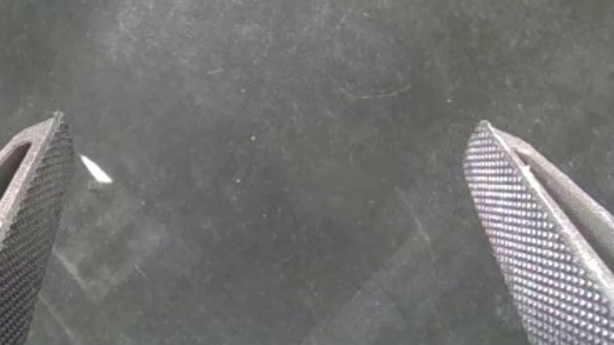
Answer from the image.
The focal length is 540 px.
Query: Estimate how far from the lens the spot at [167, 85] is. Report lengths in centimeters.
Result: Depth: 27.3 cm.
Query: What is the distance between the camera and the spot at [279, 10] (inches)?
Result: Close to 10.9 in.
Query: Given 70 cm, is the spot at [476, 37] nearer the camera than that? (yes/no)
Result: yes
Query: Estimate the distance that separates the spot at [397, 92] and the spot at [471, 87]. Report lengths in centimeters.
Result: ~3.3 cm
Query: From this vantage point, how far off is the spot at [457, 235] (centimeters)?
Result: Its depth is about 24.8 cm.
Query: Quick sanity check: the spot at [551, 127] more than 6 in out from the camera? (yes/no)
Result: yes
